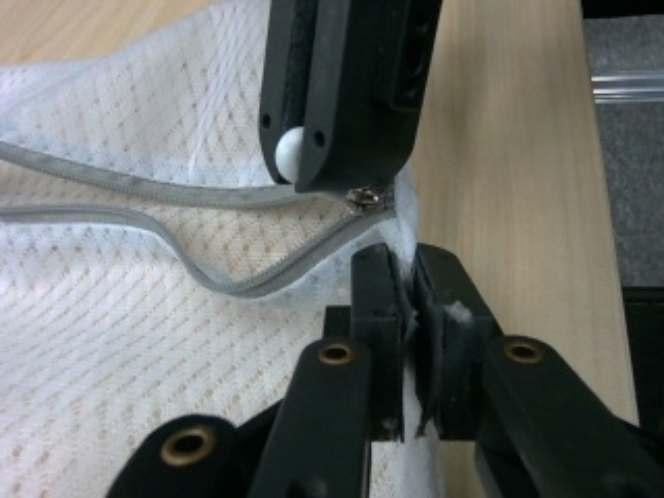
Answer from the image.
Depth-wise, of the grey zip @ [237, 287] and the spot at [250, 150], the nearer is the grey zip @ [237, 287].
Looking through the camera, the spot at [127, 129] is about 6.8 inches away.
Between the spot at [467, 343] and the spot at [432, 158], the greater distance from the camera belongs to the spot at [432, 158].
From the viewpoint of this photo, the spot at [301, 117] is 3.9 inches away.
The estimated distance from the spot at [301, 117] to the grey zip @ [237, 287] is 2.2 inches.
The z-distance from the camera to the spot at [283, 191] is 5.9 inches.
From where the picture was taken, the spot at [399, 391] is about 2.9 inches away.
